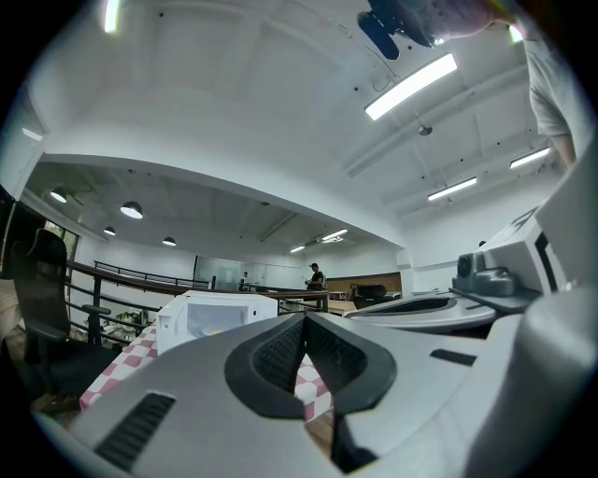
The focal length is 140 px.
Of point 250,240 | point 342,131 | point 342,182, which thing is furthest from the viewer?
point 250,240

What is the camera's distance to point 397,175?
9.366ft

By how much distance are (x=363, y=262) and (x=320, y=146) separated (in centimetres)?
437.7

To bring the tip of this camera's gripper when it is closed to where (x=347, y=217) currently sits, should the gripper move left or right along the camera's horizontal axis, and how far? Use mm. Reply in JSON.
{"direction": "right", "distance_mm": 829}

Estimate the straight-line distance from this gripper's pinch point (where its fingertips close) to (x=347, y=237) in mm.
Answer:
5586

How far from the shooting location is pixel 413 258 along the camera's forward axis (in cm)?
380.5

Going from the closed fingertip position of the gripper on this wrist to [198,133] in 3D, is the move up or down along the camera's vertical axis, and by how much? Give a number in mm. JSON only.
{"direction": "up", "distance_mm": 1451}

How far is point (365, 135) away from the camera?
2137 millimetres

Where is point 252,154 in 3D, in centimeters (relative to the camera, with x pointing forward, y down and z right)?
(169.6, -119.5, -65.4)

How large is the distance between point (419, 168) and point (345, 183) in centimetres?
191.6

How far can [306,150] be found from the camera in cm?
233.4

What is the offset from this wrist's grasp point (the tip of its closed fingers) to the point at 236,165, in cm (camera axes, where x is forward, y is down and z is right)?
(141.8, -99.1, -79.2)

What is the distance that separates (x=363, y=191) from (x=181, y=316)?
12.135 feet

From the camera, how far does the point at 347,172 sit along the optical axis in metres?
2.844

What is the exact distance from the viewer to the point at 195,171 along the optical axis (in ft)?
4.018

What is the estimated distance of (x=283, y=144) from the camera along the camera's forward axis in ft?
6.775

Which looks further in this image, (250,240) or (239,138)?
(250,240)

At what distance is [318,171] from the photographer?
7.773 feet

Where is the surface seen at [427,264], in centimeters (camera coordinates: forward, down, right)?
(342.5, 69.9, 385.6)

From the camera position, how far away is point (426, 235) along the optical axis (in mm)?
3551

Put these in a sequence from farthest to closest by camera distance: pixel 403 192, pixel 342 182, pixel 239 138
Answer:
pixel 403 192 > pixel 342 182 > pixel 239 138

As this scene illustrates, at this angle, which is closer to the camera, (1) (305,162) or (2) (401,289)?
(1) (305,162)

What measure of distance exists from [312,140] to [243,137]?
1.328m

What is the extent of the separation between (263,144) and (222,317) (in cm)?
223.6

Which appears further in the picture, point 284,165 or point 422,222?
point 422,222

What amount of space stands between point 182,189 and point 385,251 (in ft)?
22.338

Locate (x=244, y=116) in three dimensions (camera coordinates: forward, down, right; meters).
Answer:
(1.761, -2.053, -0.918)
